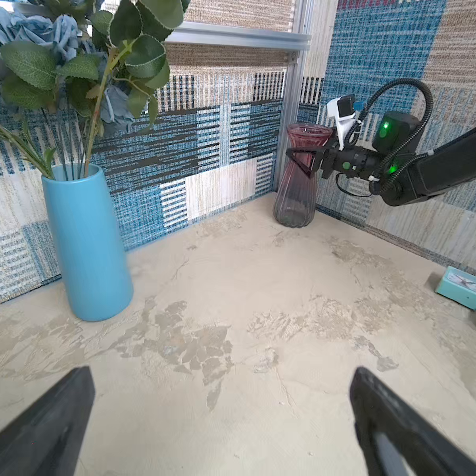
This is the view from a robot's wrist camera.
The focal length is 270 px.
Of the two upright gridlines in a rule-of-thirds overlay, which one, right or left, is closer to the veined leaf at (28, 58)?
left
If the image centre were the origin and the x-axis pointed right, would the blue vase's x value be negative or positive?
negative
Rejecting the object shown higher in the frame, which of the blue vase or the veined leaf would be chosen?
the blue vase
